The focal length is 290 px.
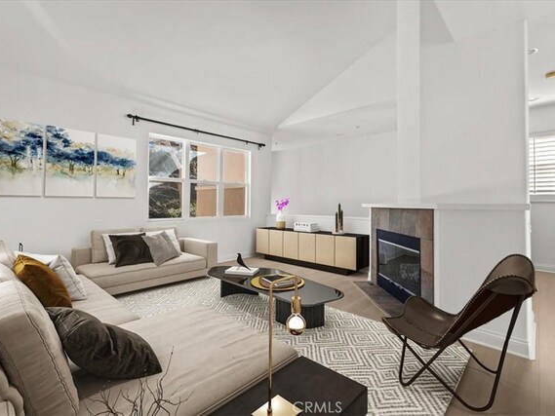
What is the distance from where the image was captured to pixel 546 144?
491 centimetres

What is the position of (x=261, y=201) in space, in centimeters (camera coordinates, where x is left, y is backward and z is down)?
(33, -609, -14)

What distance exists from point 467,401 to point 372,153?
4.67 m

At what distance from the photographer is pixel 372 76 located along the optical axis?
434 cm

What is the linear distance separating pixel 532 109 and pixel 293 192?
15.2 ft

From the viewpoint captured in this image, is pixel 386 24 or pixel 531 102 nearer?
pixel 386 24

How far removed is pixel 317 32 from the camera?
385 centimetres

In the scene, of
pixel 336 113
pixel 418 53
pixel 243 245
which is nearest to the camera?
pixel 418 53

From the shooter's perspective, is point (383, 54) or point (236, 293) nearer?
point (236, 293)

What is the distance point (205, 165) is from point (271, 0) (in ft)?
9.31

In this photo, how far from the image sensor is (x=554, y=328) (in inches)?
104

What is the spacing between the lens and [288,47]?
399 centimetres

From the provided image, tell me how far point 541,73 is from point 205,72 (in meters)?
4.49

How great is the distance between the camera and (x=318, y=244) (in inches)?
194

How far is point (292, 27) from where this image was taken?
12.1ft

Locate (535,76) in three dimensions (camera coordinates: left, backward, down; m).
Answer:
(-3.47, -3.92, -1.77)

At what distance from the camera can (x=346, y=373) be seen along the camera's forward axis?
1.93 meters

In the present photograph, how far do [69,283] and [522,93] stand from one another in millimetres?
4027

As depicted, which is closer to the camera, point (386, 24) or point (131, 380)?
point (131, 380)

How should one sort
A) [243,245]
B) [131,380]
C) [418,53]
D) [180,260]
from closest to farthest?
[131,380] → [418,53] → [180,260] → [243,245]

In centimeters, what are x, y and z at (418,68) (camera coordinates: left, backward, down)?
(-147, -303, -145)

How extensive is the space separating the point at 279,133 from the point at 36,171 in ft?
13.5

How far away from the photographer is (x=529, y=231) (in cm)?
231
